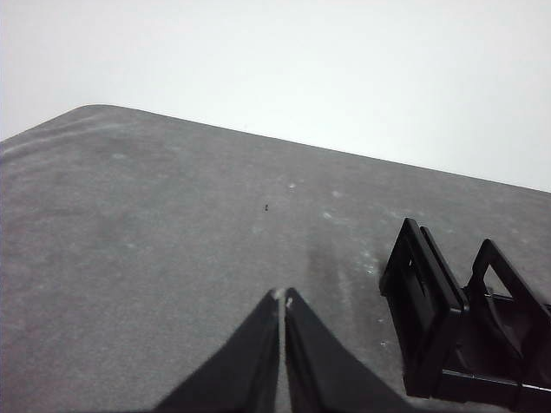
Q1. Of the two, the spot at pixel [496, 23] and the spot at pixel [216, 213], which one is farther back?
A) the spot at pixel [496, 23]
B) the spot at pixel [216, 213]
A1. A

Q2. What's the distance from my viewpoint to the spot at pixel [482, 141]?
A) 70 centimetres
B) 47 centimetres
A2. A

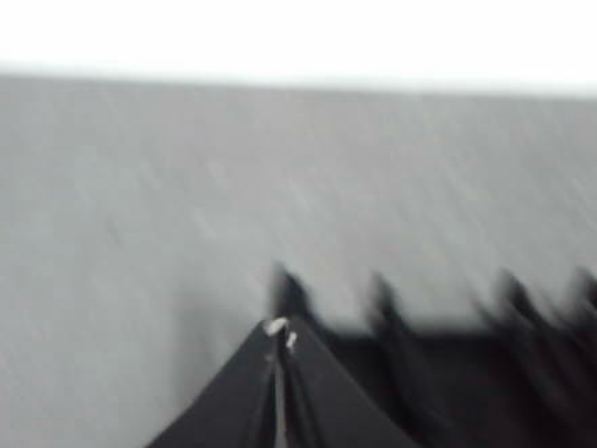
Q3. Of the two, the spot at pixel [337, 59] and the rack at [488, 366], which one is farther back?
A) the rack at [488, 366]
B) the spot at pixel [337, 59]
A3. B

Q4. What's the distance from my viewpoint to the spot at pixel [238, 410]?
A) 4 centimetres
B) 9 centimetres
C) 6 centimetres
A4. B

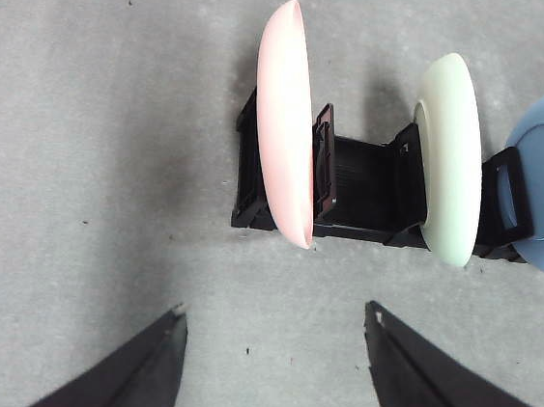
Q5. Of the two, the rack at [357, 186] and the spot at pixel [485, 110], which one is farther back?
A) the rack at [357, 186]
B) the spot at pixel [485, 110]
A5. B

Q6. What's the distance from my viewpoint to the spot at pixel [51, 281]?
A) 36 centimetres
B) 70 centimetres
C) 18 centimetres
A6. A

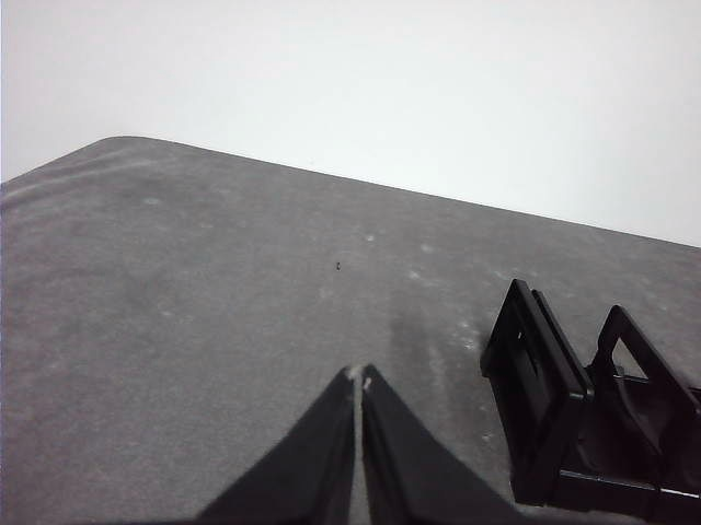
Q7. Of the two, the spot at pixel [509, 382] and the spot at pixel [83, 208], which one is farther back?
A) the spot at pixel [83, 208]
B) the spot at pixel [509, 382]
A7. A

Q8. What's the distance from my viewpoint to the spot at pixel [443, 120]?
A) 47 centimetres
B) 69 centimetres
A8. B

